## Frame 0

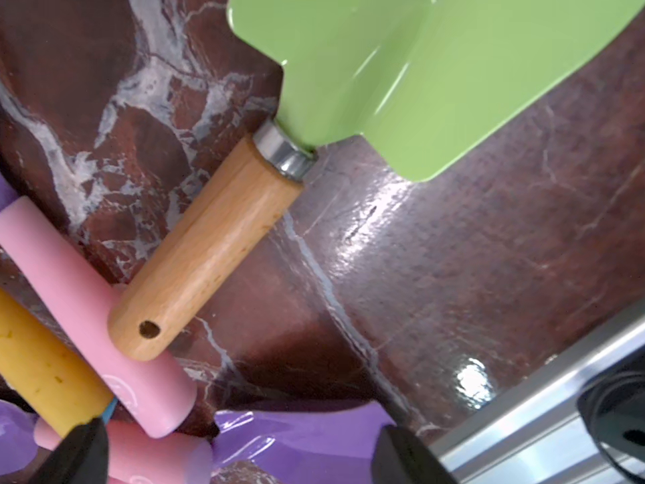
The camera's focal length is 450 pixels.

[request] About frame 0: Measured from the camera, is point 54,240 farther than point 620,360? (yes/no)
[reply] no
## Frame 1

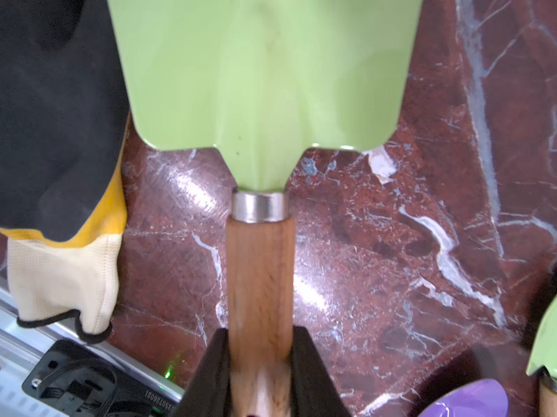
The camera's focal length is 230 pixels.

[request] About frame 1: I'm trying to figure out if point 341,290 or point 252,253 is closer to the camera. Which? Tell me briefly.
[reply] Looking at point 341,290 and point 252,253, the camera sits closer to point 252,253.
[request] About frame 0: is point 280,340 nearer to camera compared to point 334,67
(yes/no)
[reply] no
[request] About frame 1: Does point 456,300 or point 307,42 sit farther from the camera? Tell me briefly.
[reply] Between point 456,300 and point 307,42, the one lying at greater depth is point 456,300.
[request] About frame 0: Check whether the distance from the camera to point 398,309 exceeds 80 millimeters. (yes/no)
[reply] yes
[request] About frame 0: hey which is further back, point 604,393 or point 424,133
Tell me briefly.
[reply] Of point 604,393 and point 424,133, the more remote from the camera is point 604,393.
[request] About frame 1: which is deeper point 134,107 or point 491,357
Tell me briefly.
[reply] Seen from the camera, of point 134,107 and point 491,357 the further one is point 491,357.
